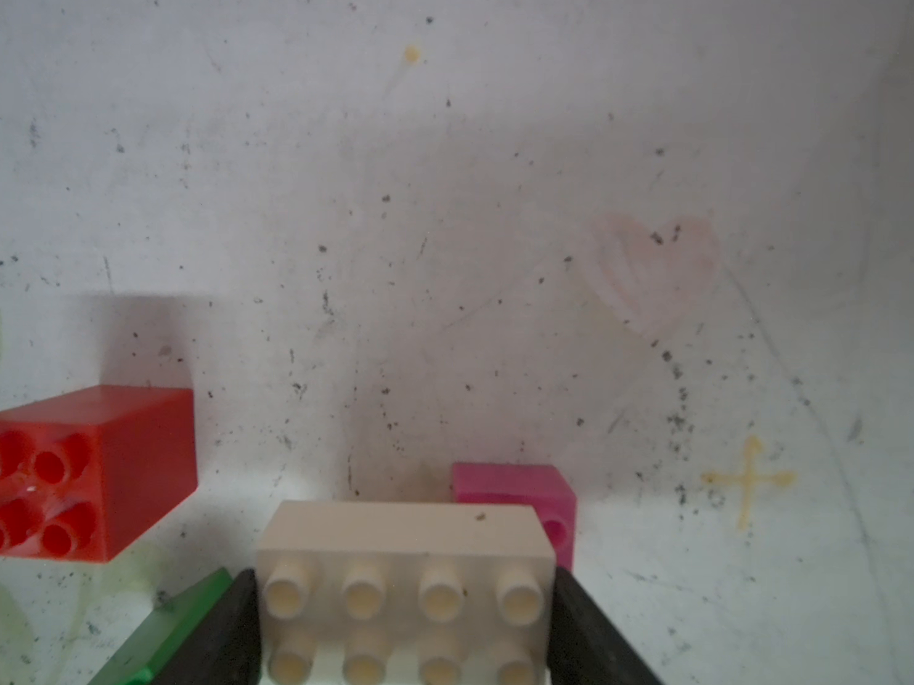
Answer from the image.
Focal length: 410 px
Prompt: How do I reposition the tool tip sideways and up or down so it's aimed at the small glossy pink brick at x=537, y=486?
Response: right 4 centimeters / up 1 centimeter

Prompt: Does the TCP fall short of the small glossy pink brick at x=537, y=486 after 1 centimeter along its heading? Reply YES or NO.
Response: YES

